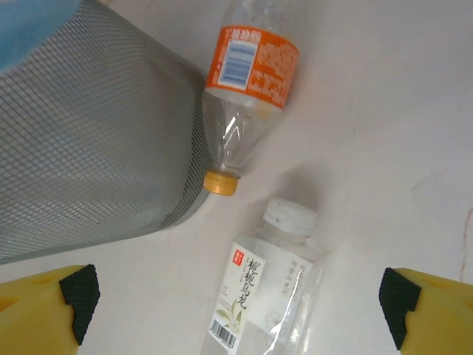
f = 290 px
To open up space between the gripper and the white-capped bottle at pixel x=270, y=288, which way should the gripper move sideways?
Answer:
left
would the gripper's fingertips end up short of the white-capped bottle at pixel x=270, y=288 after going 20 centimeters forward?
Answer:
no
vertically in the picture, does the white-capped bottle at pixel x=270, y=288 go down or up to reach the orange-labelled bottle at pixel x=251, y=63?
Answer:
up
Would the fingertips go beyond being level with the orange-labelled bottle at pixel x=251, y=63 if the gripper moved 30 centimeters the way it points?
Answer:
yes
